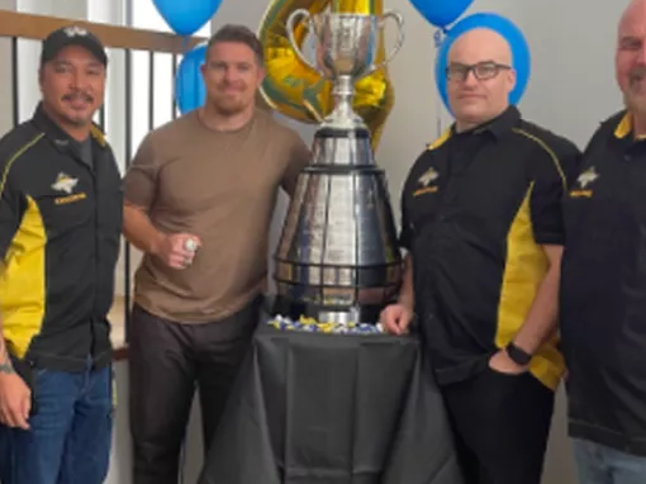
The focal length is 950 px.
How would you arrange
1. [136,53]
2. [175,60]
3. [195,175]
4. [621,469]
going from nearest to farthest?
[621,469], [195,175], [175,60], [136,53]

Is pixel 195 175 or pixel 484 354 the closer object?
pixel 484 354

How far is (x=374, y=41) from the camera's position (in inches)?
81.1

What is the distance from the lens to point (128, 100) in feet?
8.57

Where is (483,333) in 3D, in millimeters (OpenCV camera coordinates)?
(319, 184, 1917)

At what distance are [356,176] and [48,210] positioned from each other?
0.65 meters

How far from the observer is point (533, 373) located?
6.27ft

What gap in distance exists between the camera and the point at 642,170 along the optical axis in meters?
1.59

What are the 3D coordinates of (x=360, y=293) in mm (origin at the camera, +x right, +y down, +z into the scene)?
(78, 108, 2008)

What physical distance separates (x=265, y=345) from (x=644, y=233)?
0.76 metres

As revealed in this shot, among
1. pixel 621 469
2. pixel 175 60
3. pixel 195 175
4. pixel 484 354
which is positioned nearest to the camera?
pixel 621 469

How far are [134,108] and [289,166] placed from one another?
1.73m

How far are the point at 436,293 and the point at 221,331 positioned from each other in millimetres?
620

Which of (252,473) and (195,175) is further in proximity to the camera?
(195,175)

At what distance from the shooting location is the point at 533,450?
6.39 feet

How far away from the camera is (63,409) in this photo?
2.02 meters

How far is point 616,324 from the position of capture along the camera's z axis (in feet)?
5.23

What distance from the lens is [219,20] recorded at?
122 inches

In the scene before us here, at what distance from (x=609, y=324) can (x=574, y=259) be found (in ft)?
0.46

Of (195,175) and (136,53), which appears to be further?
(136,53)

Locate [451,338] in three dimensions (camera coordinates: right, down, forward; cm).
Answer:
(26, 20, 193)

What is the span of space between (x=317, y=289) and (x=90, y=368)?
0.54 meters

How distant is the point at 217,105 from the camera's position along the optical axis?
2.29 m
